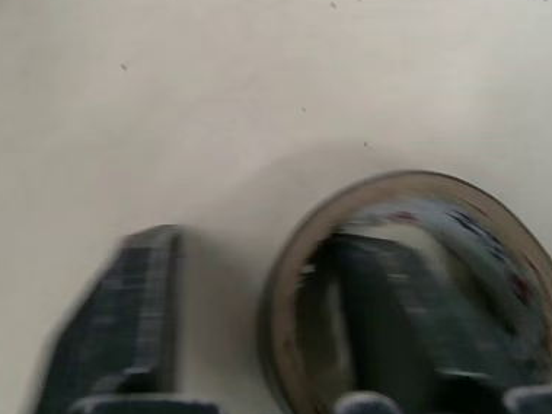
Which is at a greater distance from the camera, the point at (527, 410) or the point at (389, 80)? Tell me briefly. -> It would be the point at (389, 80).
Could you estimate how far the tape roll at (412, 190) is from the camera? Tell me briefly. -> Roughly 10.8 centimetres.
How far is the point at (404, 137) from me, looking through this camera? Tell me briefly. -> About 11.6 centimetres from the camera.
